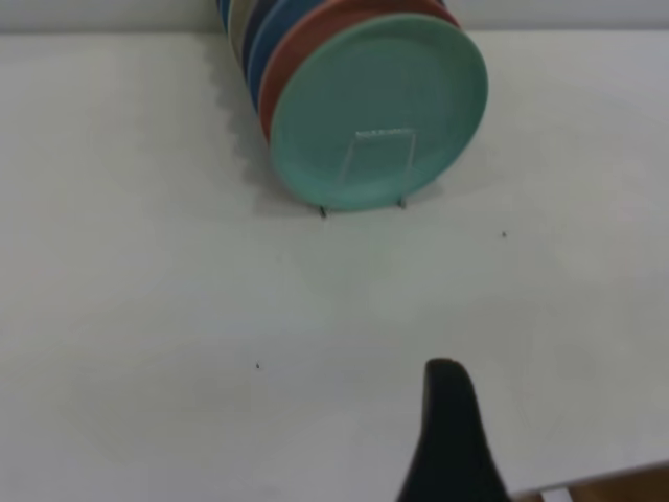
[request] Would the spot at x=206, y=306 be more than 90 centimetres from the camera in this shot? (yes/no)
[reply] No
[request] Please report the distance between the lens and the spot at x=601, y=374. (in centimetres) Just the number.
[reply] 56.3
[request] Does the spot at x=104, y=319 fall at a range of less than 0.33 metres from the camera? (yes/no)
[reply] No
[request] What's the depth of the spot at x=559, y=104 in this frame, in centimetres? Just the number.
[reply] 78.6
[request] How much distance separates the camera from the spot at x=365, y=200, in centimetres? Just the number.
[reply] 62.8
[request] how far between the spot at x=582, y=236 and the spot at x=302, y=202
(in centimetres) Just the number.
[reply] 28.9
